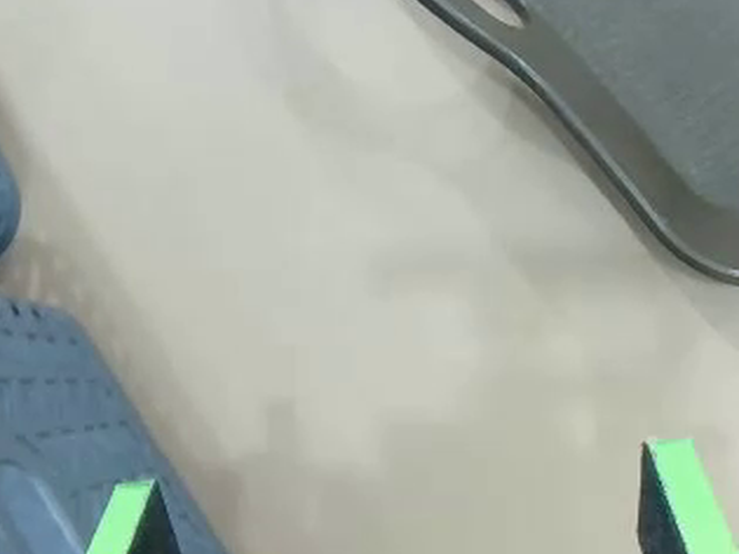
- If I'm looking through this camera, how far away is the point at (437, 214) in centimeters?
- 25.0 centimeters
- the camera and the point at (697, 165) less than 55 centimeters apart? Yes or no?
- Yes
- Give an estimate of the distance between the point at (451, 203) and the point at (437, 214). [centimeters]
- 0.5 centimeters
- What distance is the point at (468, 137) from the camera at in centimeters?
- 24.9 centimeters
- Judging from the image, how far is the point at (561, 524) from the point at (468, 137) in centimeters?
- 11.7 centimeters
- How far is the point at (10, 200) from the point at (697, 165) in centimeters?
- 21.8 centimeters
